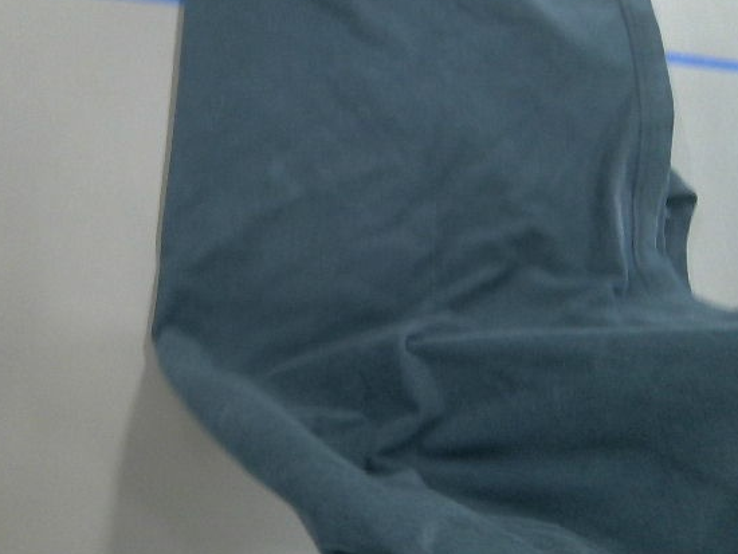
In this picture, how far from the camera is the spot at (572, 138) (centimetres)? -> 44.3 cm, roughly.
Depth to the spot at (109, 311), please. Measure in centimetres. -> That's 32.0 cm.
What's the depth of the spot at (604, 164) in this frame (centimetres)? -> About 44.5 cm.
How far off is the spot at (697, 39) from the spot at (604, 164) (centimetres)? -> Approximately 14.9 cm.
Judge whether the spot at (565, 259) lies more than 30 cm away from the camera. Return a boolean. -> True
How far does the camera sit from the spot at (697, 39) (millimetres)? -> 490 mm or so.
